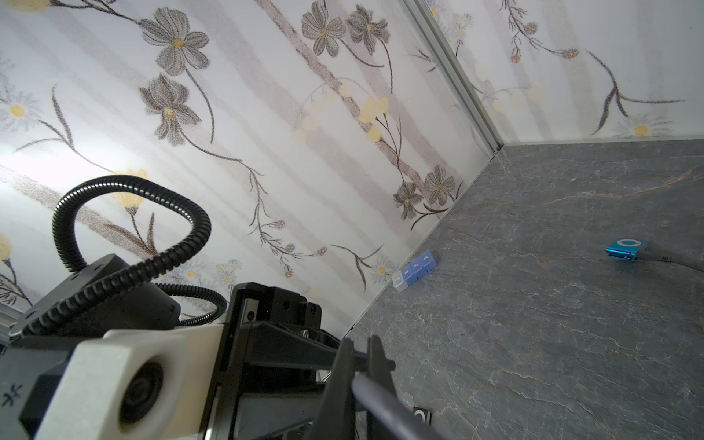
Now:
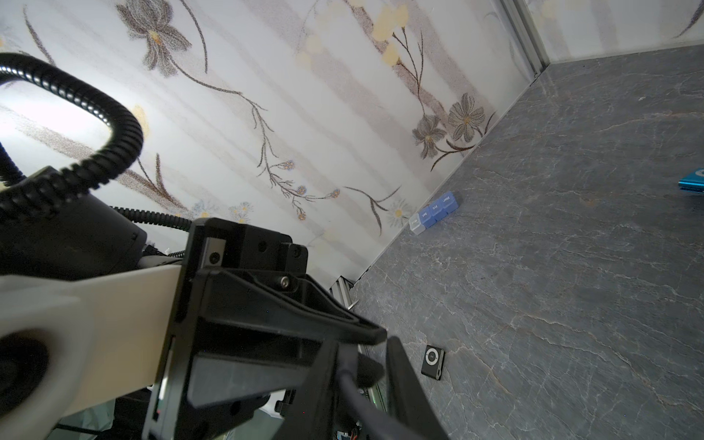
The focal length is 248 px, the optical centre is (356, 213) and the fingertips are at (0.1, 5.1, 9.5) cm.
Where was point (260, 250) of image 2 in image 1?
[284, 308]
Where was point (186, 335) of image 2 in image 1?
[233, 380]
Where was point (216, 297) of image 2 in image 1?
[259, 344]
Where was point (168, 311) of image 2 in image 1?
[212, 364]
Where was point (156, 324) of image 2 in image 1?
[204, 375]
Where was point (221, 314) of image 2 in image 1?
[263, 358]
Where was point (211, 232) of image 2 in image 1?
[248, 294]
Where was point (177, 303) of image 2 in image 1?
[220, 356]
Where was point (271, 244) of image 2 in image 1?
[292, 303]
